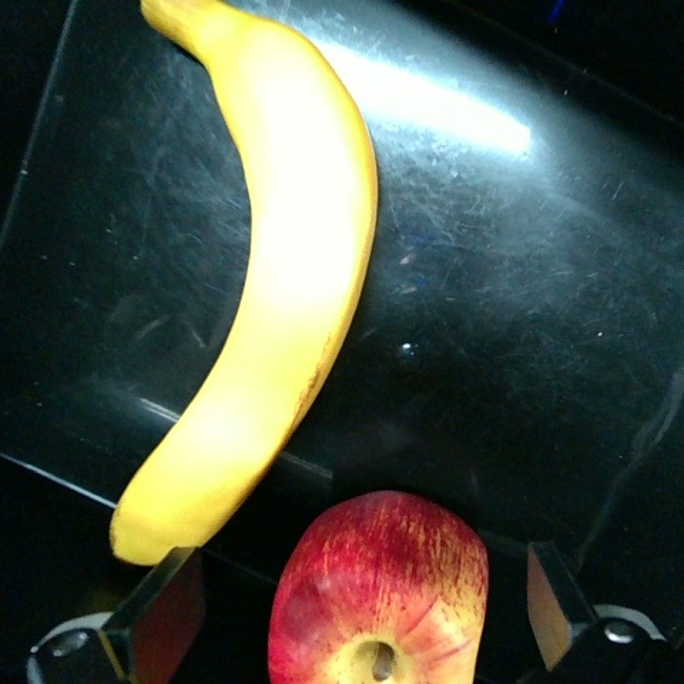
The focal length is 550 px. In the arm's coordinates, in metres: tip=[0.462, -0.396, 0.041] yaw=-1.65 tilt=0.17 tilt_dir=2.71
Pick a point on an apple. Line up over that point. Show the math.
Apple: at (381, 594)
Spot straight below the gripper: (368, 557)
Gap right in the image ≈ 0.006 m
Gap up in the image ≈ -0.001 m
Image right, in the arm's axes = (cos(yaw), sin(yaw)) = (cos(-1.65), sin(-1.65)) = (-0.079, -0.997)
Image up, in the arm's axes = (-sin(yaw), cos(yaw)) = (0.997, -0.079)
Move = gap right × image right + gap up × image up = 0.006 × (-0.079, -0.997) + (-0.001) × (0.997, -0.079) = (-0.001, -0.006) m
New position = tip + move = (0.462, -0.396) + (-0.001, -0.006) = (0.461, -0.402) m
Length of the move = √((-0.001)² + (-0.006)²) = 0.006 m
Lined up to begin with (within 0.02 m)? 0.006 < 0.02, so yes
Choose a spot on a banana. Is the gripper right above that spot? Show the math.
Banana: at (292, 117)
Spot straight below the gripper: (368, 557)
Gap right in the image ≈ -0.018 m
Gap up in the image ≈ 0.125 m
Image right, in the arm's axes = (cos(yaw), sin(yaw)) = (cos(-1.65), sin(-1.65)) = (-0.079, -0.997)
Image up, in the arm's axes = (-sin(yaw), cos(yaw)) = (0.997, -0.079)
Move = gap right × image right + gap up × image up = -0.018 × (-0.079, -0.997) + 0.125 × (0.997, -0.079) = (0.126, 0.008) m
New position = tip + move = (0.462, -0.396) + (0.126, 0.008) = (0.588, -0.388) m
Length of the move = √(0.126² + 0.008²) = 0.126 m
Lined up (within 0.02 m)? 0.126 ≥ 0.02, so no
